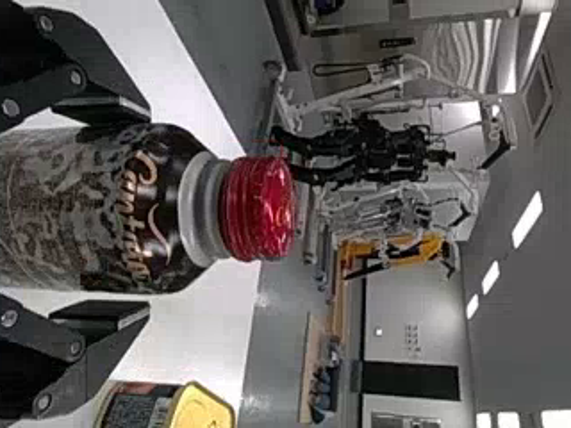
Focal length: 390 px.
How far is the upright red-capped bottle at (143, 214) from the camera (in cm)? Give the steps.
Actual span ≈ 6.1 cm
Edge pixels: (143, 127), (143, 293)
Span in the image = 293 - 127 = 166 px
Depth = focal length · actual span / span in the image = 390 · 6.1 / 166 = 14.3 cm
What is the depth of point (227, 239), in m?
0.14
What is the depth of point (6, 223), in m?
0.13
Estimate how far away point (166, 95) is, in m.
0.32
